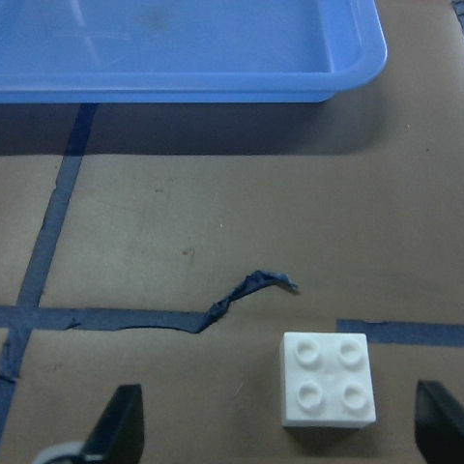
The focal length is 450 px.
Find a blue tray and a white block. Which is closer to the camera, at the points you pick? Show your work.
Blue tray: at (0, 50), depth ≈ 28.4 cm
White block: at (326, 384), depth ≈ 16.5 cm
Compare the depths: 16.5 < 28.4
Closer to the camera: white block
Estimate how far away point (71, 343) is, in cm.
19.1
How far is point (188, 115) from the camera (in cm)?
25.7
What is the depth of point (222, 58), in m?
0.284
